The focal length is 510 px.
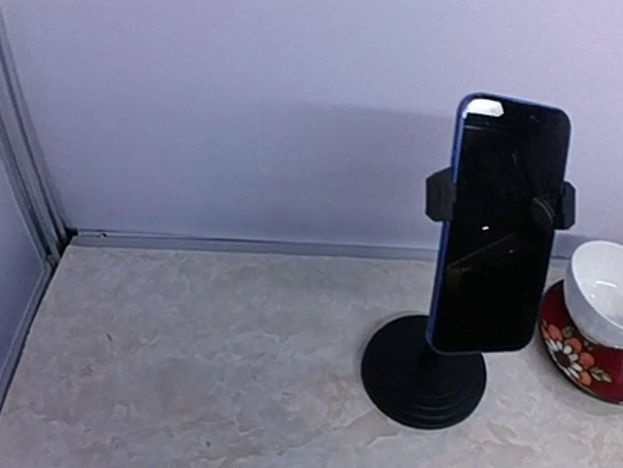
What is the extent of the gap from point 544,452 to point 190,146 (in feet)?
1.417

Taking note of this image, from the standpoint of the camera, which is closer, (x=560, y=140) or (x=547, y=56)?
(x=560, y=140)

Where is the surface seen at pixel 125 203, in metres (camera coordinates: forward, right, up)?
(0.540, -0.206, 0.036)

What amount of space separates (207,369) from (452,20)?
0.362 m

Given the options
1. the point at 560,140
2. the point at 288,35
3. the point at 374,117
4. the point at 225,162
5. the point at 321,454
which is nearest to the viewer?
the point at 560,140

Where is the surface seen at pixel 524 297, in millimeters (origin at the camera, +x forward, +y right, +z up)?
(277, 124, -36)

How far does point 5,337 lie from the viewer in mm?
464

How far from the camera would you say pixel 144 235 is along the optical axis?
571 millimetres

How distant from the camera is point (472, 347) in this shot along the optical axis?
0.282 m

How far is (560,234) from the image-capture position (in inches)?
21.29

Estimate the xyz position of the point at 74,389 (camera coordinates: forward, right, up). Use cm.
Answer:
(40.4, -21.3, -13.4)

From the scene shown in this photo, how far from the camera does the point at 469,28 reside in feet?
1.275

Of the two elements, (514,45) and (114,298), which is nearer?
(514,45)

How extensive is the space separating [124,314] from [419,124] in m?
0.333

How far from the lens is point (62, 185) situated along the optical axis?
0.522 meters

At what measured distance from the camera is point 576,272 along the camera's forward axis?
0.453 m

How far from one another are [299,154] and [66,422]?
325mm

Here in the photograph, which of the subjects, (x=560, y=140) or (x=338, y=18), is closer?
(x=560, y=140)

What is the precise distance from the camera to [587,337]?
1.489 feet

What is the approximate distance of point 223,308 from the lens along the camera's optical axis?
478 millimetres

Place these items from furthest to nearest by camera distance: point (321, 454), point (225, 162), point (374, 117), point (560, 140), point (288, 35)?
1. point (225, 162)
2. point (374, 117)
3. point (288, 35)
4. point (321, 454)
5. point (560, 140)

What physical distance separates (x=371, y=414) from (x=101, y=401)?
9.20 inches

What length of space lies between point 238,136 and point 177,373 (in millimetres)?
225
